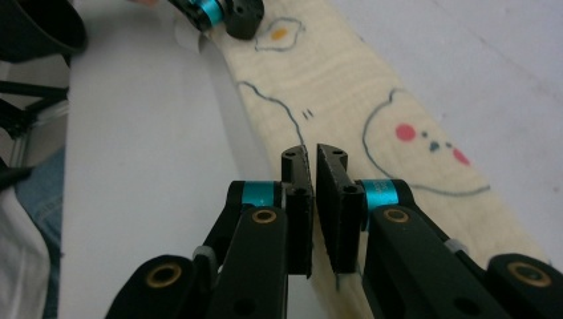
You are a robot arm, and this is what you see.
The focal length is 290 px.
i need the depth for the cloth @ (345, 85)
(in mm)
143 mm
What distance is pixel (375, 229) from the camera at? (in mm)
66 mm
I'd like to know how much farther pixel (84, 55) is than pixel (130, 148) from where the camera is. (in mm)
74 mm
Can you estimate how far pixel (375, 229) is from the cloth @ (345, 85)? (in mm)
94 mm
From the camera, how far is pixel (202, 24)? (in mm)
159 mm
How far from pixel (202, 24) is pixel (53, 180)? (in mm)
267 mm
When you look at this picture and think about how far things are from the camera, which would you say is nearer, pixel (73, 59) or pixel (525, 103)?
pixel (525, 103)
